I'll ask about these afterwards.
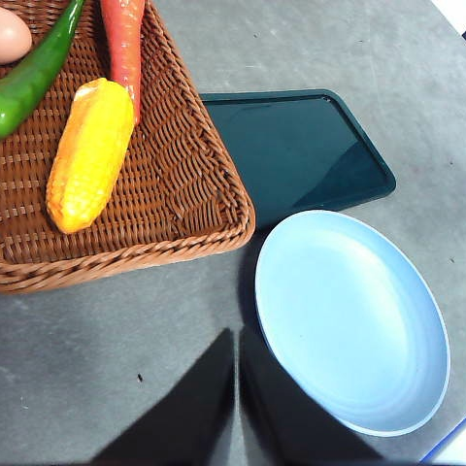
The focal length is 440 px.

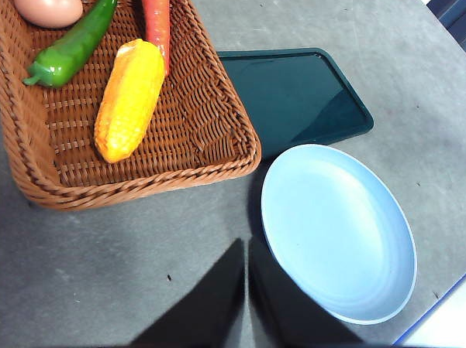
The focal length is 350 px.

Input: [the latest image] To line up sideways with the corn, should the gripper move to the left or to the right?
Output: left
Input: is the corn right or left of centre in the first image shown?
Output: left
